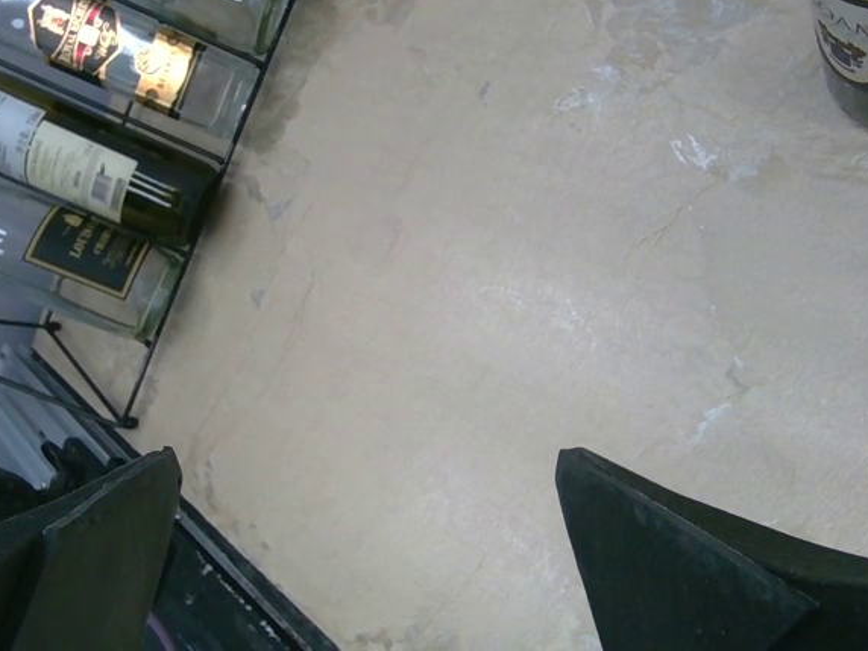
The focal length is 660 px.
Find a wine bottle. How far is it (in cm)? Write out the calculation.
Pixel: (73, 154)
Opposite edges: (5, 173), (42, 90)
Span in pixels = √((42 - 5)² + (173 - 90)²) = 91 px
Physical span ≈ 7.2 cm
Depth = focal length · physical span / span in pixels = 660 · 7.2 / 91 = 52.2 cm
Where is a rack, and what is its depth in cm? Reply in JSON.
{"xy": [260, 62], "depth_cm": 53.5}
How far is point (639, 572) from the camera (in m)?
0.101
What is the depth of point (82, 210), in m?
0.540
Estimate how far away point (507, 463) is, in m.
0.374
